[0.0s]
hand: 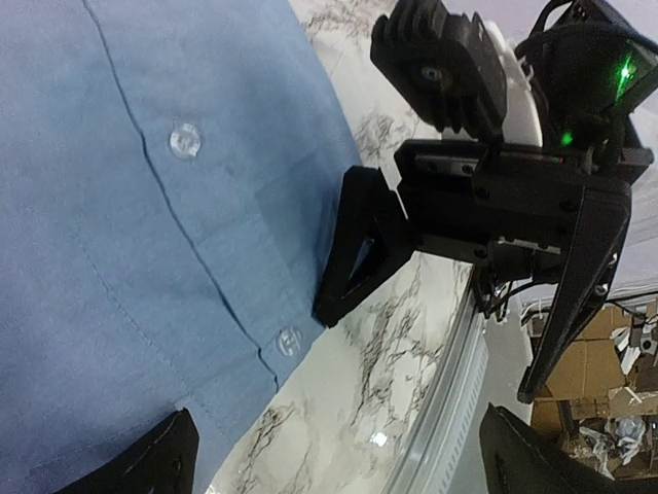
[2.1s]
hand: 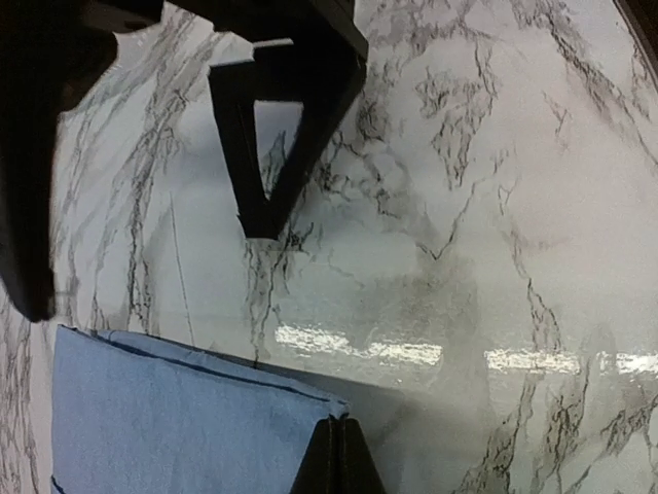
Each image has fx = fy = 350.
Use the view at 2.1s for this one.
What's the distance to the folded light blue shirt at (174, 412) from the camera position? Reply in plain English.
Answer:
Maybe 14.4 cm.
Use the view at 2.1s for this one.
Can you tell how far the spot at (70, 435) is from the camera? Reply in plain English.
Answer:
About 17.0 cm.
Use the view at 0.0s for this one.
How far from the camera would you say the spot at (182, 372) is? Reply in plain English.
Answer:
It's 10.3 cm away.
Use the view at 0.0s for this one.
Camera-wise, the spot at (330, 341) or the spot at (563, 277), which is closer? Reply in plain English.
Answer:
The spot at (563, 277) is closer to the camera.
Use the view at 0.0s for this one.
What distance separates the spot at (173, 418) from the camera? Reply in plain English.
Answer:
Roughly 8.5 cm from the viewpoint.
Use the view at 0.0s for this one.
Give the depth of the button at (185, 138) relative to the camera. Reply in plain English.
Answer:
Roughly 10.8 cm from the viewpoint.
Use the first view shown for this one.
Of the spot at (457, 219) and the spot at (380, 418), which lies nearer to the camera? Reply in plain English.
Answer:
The spot at (457, 219) is closer to the camera.
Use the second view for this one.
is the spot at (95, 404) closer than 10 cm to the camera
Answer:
No.
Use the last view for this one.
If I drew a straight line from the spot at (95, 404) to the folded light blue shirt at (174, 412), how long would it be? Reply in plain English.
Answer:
About 7.4 cm apart.
